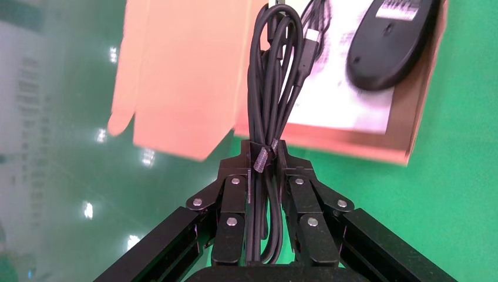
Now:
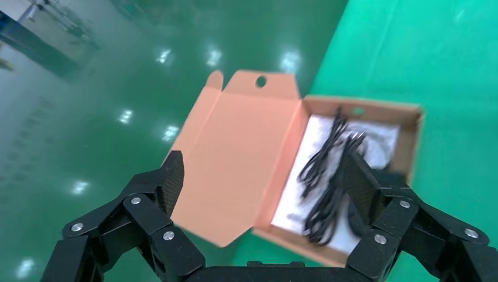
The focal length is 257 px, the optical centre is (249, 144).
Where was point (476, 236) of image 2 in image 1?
on the gripper
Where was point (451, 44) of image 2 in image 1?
out of view
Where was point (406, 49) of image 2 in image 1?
out of view
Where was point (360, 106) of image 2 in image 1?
out of view
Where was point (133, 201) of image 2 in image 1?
on the gripper
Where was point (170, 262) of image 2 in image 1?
on the gripper
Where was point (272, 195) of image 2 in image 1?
hidden
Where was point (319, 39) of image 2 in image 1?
out of view
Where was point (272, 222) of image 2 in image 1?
hidden
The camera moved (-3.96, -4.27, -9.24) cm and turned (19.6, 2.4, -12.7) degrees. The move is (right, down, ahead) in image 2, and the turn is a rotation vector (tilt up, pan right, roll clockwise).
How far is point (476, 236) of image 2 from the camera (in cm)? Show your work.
Same point in image 1: it moves with the camera, so can't triangulate
Depth ≈ 9.0 cm
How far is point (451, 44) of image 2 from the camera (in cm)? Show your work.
Same point in image 1: out of view, so can't triangulate
Depth ≈ 39.3 cm
